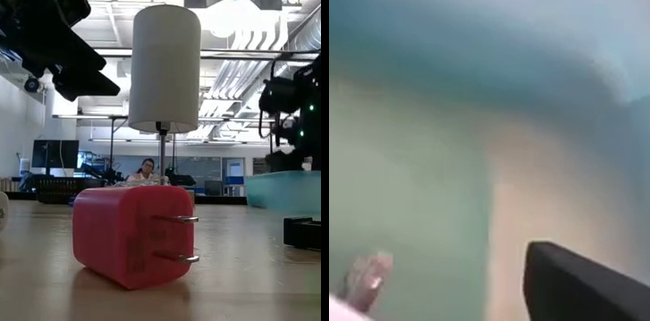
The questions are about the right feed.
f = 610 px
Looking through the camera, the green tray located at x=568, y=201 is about 206 millimeters away.
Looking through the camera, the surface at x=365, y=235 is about 163 millimeters away.
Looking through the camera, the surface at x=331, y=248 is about 156 millimeters away.
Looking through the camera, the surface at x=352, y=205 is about 163 millimeters away.
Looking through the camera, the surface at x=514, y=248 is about 190 millimeters away.
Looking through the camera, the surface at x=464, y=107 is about 195 millimeters away.
